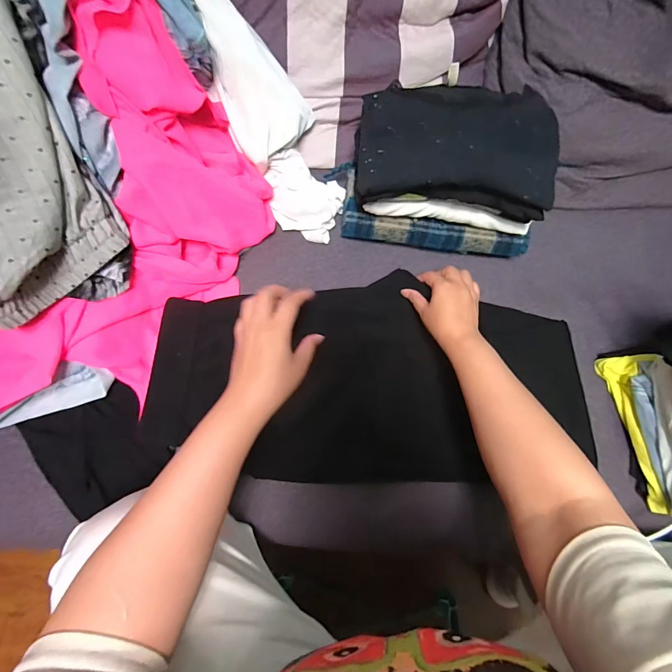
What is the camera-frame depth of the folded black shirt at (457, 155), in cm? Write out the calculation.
Edge pixels: (356, 137), (558, 160)
Actual span across the line of sight: about 28.6 cm
Span in the image = sqrt((558 - 356)^2 + (160 - 137)^2) = 203 px
Focal length: about 350 px
Depth = focal length * actual span / span in the image = 350 * 28.6 / 203 = 49.3 cm
